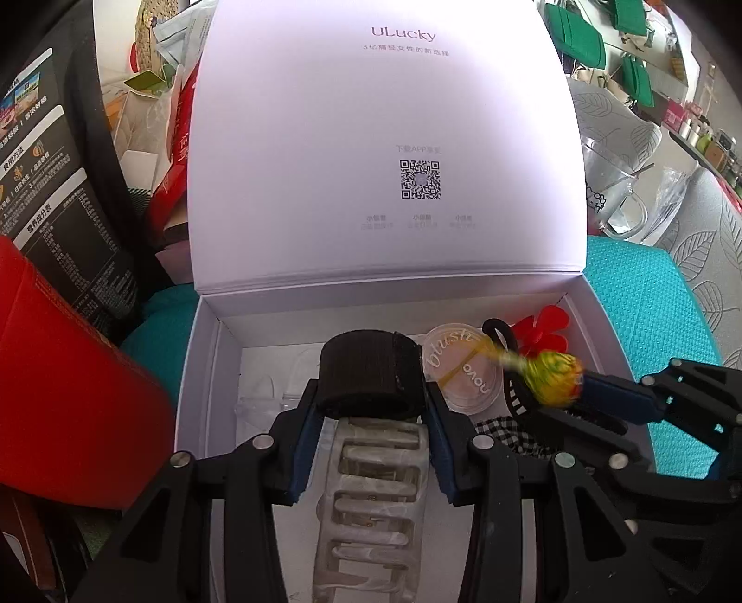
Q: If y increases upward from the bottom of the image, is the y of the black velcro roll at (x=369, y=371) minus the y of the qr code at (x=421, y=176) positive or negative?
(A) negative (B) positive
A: A
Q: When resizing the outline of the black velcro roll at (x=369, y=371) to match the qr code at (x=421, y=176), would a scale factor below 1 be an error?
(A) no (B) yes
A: A
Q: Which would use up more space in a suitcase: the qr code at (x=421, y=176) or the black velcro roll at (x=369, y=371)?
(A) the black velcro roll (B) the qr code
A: A
